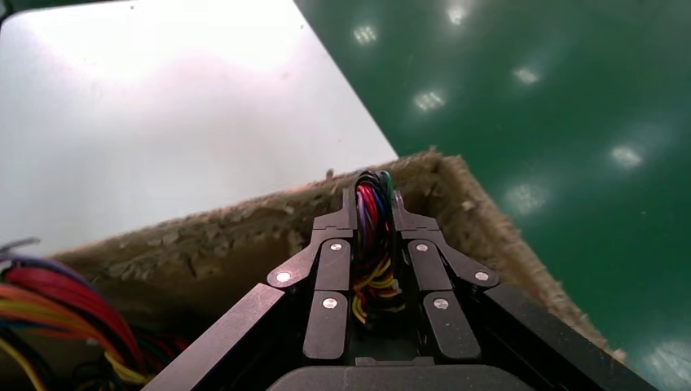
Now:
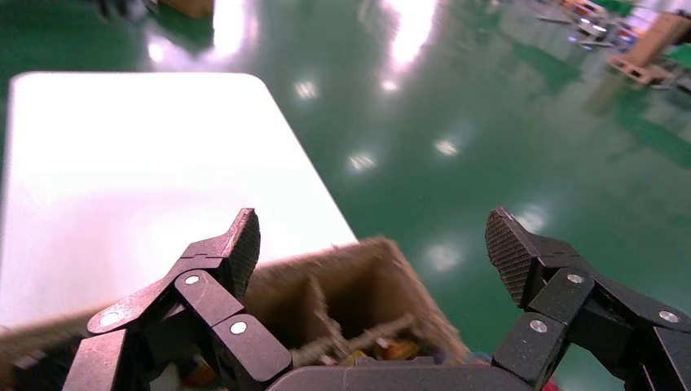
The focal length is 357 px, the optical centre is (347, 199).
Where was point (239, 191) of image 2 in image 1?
[255, 128]
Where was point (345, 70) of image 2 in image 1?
out of view
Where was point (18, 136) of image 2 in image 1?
[2, 84]
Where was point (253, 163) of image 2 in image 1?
[274, 91]
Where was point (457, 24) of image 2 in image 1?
out of view
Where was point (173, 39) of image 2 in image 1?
out of view
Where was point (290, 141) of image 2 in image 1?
[323, 60]
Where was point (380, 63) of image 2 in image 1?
out of view
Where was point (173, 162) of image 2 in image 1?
[175, 99]
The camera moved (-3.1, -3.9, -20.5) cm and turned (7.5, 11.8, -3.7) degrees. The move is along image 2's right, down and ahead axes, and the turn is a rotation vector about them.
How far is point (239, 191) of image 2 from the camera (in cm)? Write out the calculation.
In image 1: (255, 128)
Lens distortion: small
Without the rotation = (255, 128) rotated by (-7.5, -11.8, 3.7) degrees = (177, 164)
Shift in x = 177 - 239 = -62 px
Pixels from centre = 177 - 347 = -170 px
Depth = (focal length * move right - pixels from centre * move ahead) / shift = (357 * (-3.1) - (-170) * (-20.5)) / (-62) = (-1106.7 - 3485) / (-62) = -4591.7 / (-62) = 74.1 cm
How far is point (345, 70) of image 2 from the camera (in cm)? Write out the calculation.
In image 1: out of view, so can't triangulate
Depth by eye: about 252.2 cm
